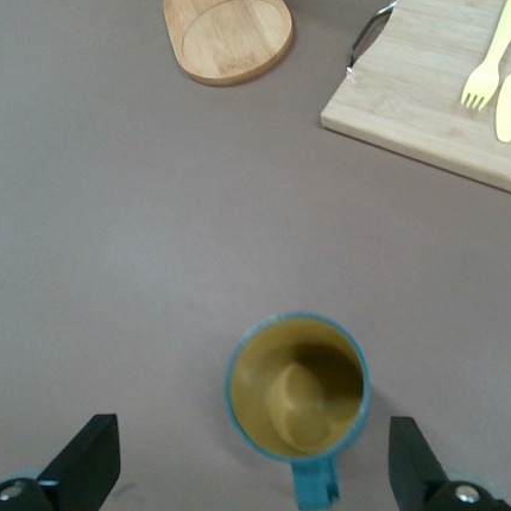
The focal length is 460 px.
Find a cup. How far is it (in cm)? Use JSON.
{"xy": [298, 391], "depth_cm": 34.9}
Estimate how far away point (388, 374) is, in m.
0.34
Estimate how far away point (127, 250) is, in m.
0.44
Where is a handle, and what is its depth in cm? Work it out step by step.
Location: (315, 477)
Endpoints: (312, 459), (319, 509)
Apparent size = √((319 − 312)² + (509 − 459)²) = 50 px
Physical size ≈ 2.8 cm
Depth = focal length × physical size / apparent size = 460 × 2.8 / 50 = 25.8 cm
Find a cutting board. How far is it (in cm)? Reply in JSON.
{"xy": [396, 102], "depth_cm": 42.4}
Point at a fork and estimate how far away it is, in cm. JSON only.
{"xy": [481, 86], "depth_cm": 40.6}
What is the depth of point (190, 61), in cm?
51.5
